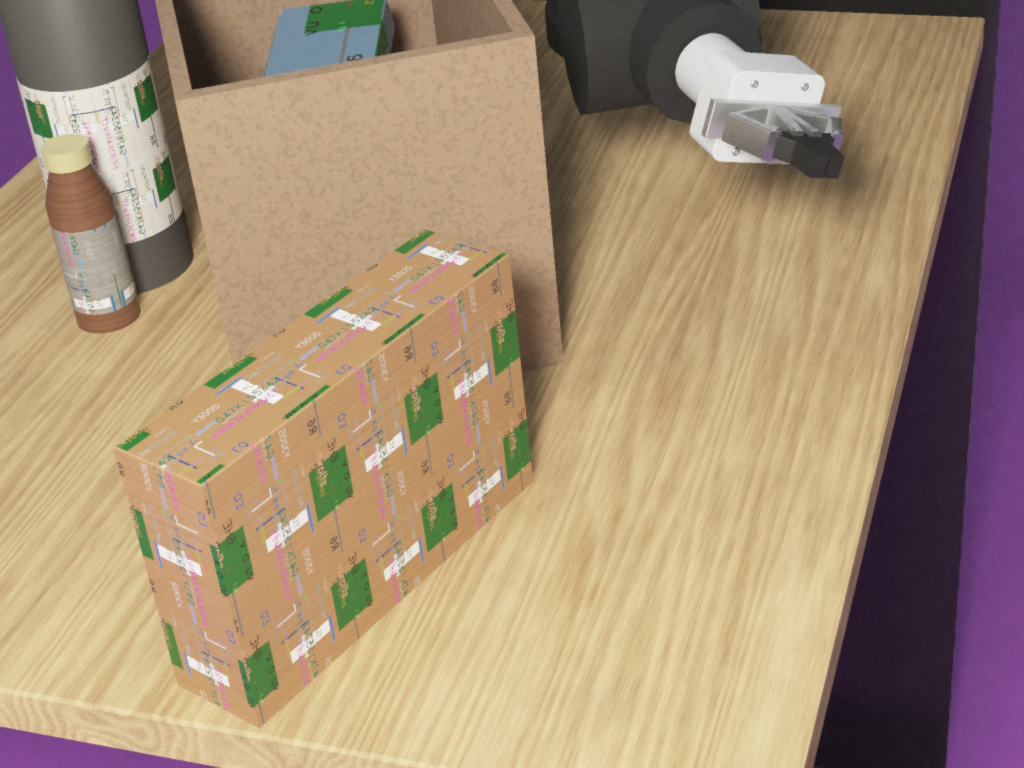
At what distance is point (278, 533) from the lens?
82.8 centimetres

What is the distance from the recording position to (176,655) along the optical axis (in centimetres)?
87.4

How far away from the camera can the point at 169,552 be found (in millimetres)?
823

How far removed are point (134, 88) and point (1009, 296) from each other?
78.59 inches

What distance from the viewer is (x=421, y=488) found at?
913mm

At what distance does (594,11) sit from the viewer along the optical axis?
1.08m

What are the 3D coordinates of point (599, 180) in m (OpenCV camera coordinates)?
(0.064, -0.150, 1.293)

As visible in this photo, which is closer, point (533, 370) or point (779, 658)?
point (779, 658)

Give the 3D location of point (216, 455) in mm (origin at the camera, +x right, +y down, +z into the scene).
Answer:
(-133, 32, 792)

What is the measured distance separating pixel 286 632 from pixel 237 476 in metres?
0.10

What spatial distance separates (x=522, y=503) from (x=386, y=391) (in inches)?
6.05

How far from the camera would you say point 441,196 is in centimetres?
101.6

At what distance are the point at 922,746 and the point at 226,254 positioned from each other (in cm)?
126.4

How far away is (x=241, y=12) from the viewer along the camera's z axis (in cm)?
123.0

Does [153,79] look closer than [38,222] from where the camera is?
Yes

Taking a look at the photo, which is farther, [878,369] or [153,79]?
[153,79]

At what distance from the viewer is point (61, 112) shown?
113.8cm
